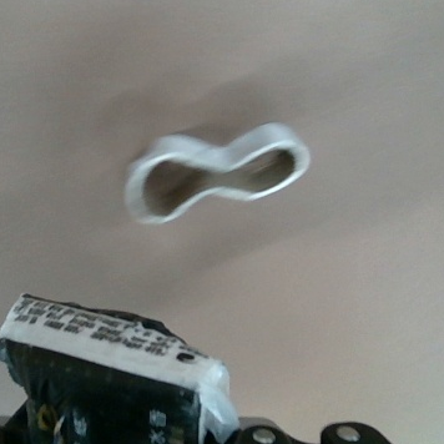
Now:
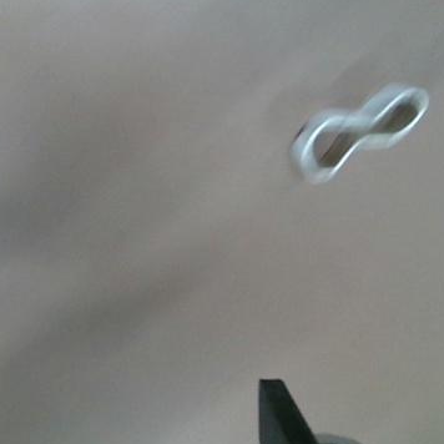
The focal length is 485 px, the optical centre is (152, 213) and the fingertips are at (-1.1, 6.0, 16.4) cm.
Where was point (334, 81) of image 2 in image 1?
[197, 100]
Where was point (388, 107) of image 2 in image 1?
[258, 154]
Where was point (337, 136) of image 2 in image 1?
[187, 173]
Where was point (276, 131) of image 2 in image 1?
[110, 145]
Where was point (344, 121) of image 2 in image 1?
[195, 157]
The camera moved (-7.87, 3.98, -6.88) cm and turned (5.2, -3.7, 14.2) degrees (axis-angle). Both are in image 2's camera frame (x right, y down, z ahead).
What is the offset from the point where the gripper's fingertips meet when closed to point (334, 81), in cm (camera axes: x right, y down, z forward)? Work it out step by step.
In image 1: (197, 100)
Lens distortion: small
Corrected for the turn = (197, 100) rotated by (-5.2, 3.7, -14.2) degrees = (204, 133)
Parallax in x = 204 − 334 = -130 px
Pixels from centre = 204 − 152 = 52 px
Depth = (focal length × move right − pixels from centre × move ahead) ÷ parallax = (485 × (-7.87) − 52 × (-6.88)) ÷ (-130) = (-3816.95 − (-357.76)) ÷ (-130) = -3459.19 ÷ (-130) = 26.6 cm
Right of the camera = (x − centre x) × depth ÷ focal length = (334 − 152) × 26.6 ÷ 485 = 10.0 cm
Down from the camera = (y − centre y) × depth ÷ focal length = (81 − 213) × 26.6 ÷ 485 = -7.2 cm
From the fingertips = (right, down, depth) − fingertips = (10.0, -7.2, 26.6) − (-1.1, 6.0, 16.4) = (11.1, -13.2, 10.2) cm
Between the fingers? no
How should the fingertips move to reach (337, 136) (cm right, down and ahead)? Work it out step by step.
In image 1: (187, 173)
Lens distortion: small
Corrected for the turn = (187, 173) rotated by (-5.2, 3.7, -14.2) degrees = (213, 205)
Parallax in x = 213 − 337 = -124 px
Pixels from centre = 213 − 152 = 61 px
Depth = (focal length × move right − pixels from centre × move ahead) ÷ parallax = (485 × (-7.87) − 61 × (-6.88)) ÷ (-124) = (-3816.95 − (-419.68)) ÷ (-124) = -3397.27 ÷ (-124) = 27.4 cm
Right of the camera = (x − centre x) × depth ÷ focal length = (337 − 152) × 27.4 ÷ 485 = 10.5 cm
Down from the camera = (y − centre y) × depth ÷ focal length = (136 − 213) × 27.4 ÷ 485 = -4.4 cm
From the fingertips = (right, down, depth) − fingertips = (10.5, -4.4, 27.4) − (-1.1, 6.0, 16.4) = (11.6, -10.4, 11.0) cm
Between the fingers? no
